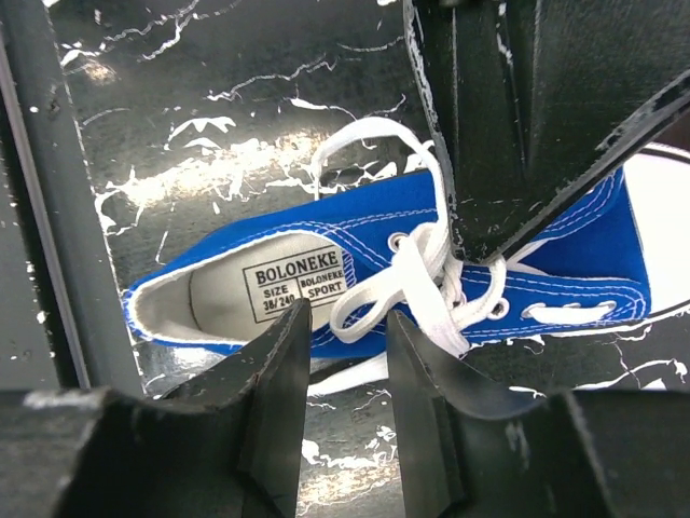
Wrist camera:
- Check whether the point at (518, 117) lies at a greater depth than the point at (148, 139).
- No.
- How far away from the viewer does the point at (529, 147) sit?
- Approx. 10.0 cm.
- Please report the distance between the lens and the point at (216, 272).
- Approx. 20.0 cm.
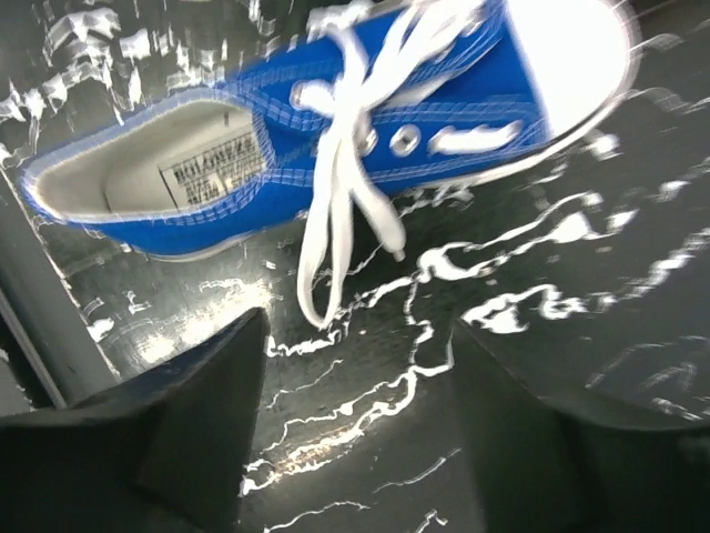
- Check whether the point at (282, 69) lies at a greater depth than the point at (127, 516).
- Yes.
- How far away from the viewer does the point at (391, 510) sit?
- Approx. 24.3 cm.
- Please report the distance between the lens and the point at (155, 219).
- Approx. 15.6 cm.
